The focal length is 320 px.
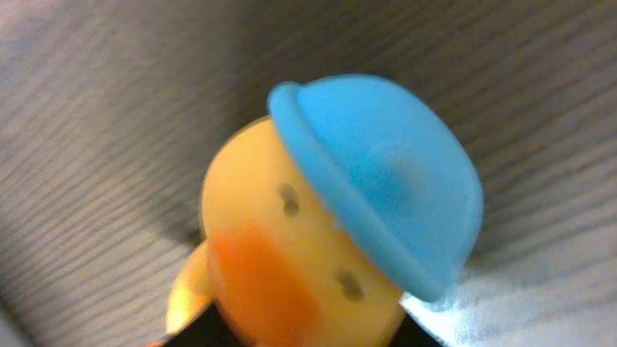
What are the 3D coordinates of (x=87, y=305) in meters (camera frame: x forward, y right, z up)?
(0.130, -0.093, -0.055)

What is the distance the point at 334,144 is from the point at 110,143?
8.4cm

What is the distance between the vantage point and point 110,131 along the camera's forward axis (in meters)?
0.110

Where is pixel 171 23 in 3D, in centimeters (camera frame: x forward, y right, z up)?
(9.7, -4.3, 4.7)

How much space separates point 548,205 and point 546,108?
27 mm

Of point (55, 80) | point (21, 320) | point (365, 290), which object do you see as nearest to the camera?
point (365, 290)

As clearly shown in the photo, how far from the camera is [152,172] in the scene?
110mm

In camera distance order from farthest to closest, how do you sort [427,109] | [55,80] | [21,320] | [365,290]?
[21,320], [55,80], [427,109], [365,290]

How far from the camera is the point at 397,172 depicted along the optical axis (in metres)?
0.079

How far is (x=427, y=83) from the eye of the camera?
0.288ft

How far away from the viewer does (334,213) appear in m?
0.070

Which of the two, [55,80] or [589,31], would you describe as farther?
[55,80]

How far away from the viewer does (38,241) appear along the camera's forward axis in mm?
127

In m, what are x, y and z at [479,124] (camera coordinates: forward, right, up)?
(0.088, 0.047, 0.014)

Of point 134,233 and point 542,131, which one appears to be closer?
point 542,131

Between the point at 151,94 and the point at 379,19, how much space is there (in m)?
0.075

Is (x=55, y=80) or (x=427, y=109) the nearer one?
(x=427, y=109)

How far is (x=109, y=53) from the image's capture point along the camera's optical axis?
10.3 centimetres

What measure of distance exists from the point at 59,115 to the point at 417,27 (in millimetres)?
124

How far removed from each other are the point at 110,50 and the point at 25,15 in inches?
1.33

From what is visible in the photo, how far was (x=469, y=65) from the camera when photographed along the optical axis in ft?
0.278

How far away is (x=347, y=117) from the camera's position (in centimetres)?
8.0

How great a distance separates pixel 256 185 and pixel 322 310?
0.031m
